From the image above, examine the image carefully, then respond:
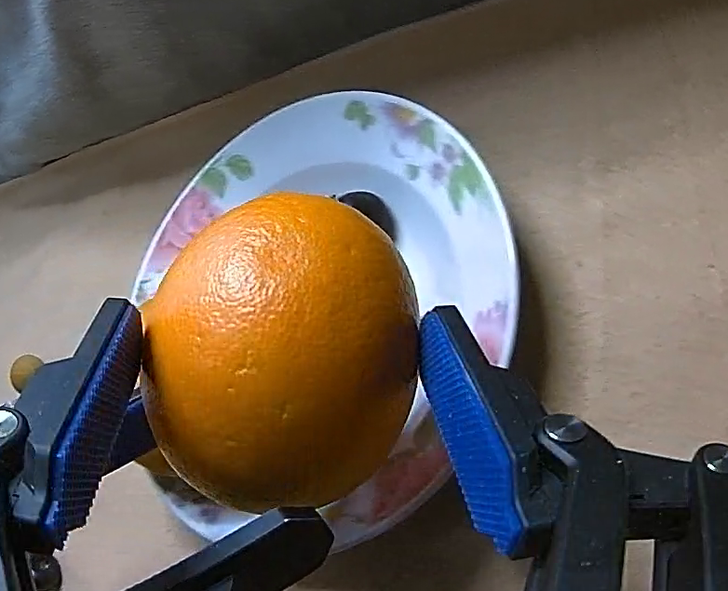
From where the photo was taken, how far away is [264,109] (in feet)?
0.87

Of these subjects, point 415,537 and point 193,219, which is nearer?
point 415,537

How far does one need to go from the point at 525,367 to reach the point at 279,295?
4.09 inches

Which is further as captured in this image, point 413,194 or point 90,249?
point 90,249

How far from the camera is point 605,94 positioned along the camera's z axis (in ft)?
0.60

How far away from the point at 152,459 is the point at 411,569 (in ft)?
0.31

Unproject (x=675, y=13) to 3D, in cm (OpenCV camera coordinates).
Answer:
(11.9, -9.4, 17.0)

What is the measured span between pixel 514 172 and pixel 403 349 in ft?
0.36

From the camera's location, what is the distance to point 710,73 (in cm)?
16.3

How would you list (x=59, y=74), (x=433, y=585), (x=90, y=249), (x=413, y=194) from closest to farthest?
(x=433, y=585), (x=413, y=194), (x=59, y=74), (x=90, y=249)

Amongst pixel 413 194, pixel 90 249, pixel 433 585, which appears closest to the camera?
pixel 433 585

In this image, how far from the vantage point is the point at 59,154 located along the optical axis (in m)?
0.35

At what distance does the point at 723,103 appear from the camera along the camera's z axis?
0.523 feet

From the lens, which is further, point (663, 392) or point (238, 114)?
point (238, 114)

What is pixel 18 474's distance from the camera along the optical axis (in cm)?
6.9

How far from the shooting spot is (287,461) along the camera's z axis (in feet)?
0.35

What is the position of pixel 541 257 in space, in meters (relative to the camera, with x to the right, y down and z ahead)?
(0.060, -0.011, 0.188)

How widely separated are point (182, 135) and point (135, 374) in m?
0.22

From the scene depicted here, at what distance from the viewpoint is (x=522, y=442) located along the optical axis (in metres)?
0.08

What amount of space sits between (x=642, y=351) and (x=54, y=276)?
13.87 inches

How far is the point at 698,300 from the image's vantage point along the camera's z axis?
6.15 inches

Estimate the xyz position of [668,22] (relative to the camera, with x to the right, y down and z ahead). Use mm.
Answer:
(116, -90, 171)

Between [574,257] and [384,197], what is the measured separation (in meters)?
0.08
